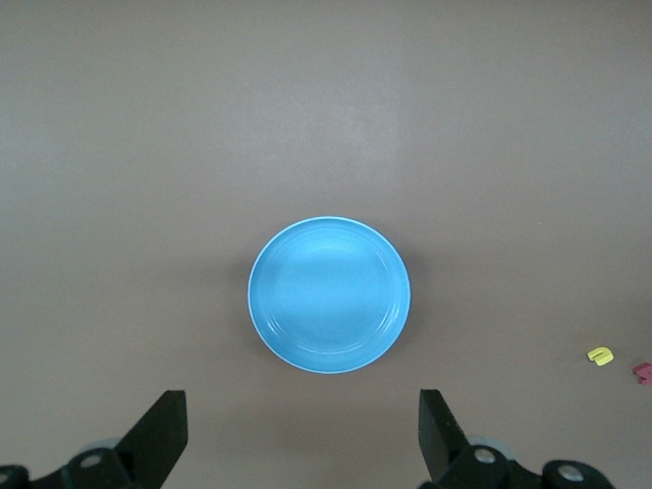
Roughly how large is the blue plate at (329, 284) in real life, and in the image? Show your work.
Actual size ~ 19.6 cm
Opposite edges: (249, 295), (410, 295)
Size in pixels = 410 - 249 = 161 px
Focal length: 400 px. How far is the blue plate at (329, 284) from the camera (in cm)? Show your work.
Distance from the camera = focal length * actual size / size in pixels = 400 * 19.6 / 161 = 48.7 cm
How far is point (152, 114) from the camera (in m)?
0.472
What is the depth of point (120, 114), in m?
0.472
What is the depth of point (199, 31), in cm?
45.7
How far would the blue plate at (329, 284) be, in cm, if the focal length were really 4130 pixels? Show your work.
Distance from the camera = focal length * actual size / size in pixels = 4130 * 19.6 / 161 = 502.8 cm
